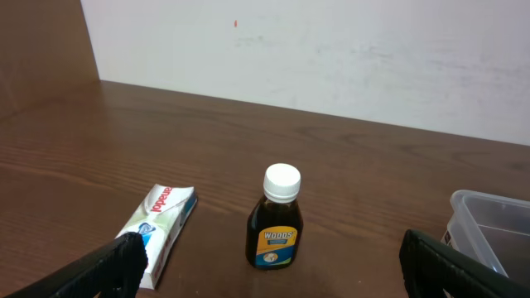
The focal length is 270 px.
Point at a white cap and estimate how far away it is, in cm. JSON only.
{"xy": [282, 174], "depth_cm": 22.1}
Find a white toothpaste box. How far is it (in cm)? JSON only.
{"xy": [159, 218], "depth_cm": 27.3}
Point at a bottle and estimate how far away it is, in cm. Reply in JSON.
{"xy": [275, 223], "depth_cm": 23.2}
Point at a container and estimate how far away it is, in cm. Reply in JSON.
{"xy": [489, 226], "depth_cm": 24.9}
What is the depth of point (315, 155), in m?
0.457
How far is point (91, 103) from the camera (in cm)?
55.4
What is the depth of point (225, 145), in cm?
45.9
